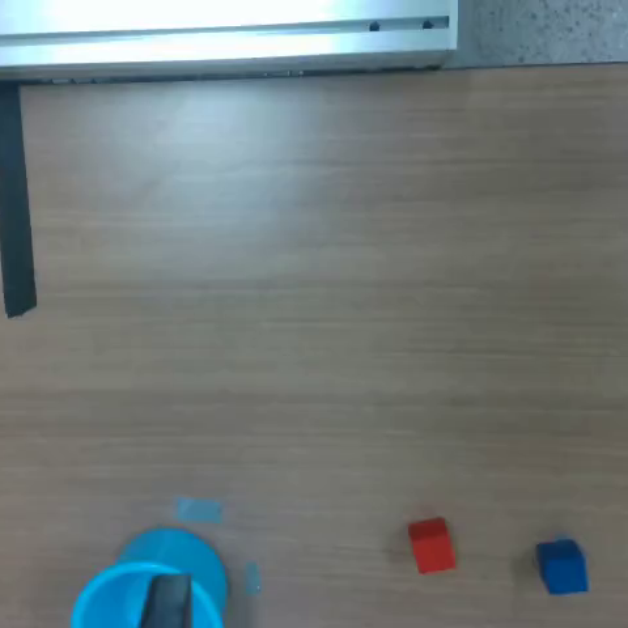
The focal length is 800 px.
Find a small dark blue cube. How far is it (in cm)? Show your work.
Pixel: (563, 569)
Opposite edges: (557, 540), (567, 594)
Span in pixels = √((567 - 557)² + (594 - 540)²) = 55 px
Actual span ≈ 3.5 cm
Distance = focal length · actual span / span in pixels = 800 · 3.5 / 55 = 50.9 cm
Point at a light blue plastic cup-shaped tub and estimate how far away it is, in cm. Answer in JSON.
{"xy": [113, 601], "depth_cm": 57.3}
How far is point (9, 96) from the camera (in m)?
0.543
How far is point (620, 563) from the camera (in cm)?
54.9
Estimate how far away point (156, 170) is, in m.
0.540
